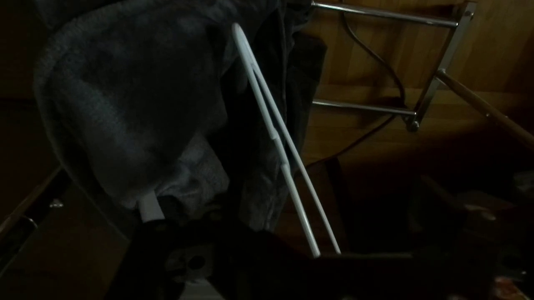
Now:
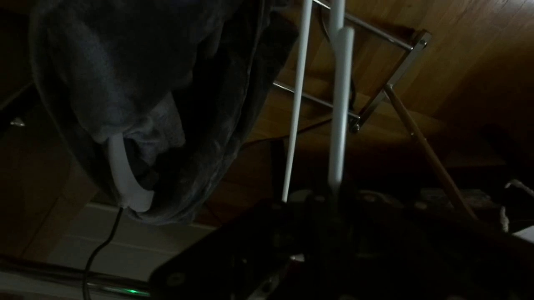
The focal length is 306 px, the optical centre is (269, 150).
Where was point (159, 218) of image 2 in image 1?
hidden
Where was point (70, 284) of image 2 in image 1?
out of view
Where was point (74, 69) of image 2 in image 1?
[85, 133]
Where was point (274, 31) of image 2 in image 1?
[300, 50]
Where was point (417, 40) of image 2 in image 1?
[461, 13]
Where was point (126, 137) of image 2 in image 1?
[160, 195]
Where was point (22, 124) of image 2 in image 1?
[61, 205]
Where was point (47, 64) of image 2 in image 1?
[65, 136]
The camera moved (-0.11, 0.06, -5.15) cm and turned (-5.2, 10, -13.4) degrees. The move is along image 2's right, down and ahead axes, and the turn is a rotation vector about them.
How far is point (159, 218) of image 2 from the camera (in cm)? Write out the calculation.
Match in image 1: hidden, so can't triangulate
Depth by eye ≈ 33.3 cm
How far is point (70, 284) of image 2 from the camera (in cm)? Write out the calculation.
Match in image 1: out of view, so can't triangulate
Depth by eye ≈ 21.7 cm
